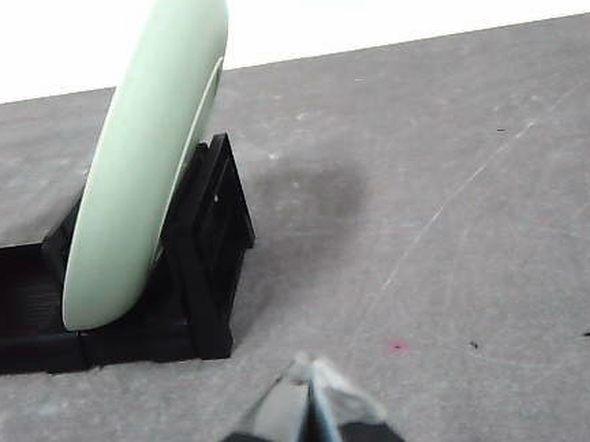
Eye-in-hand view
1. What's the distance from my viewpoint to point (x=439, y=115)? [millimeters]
542
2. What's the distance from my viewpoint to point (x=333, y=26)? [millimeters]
743
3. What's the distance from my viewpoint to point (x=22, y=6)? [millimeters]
763
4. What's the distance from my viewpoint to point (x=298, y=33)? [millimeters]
751
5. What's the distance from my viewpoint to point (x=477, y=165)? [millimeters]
451
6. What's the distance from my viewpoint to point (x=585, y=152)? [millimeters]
436
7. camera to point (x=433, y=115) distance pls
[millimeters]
545
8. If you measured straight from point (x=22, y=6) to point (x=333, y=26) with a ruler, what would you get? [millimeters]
372
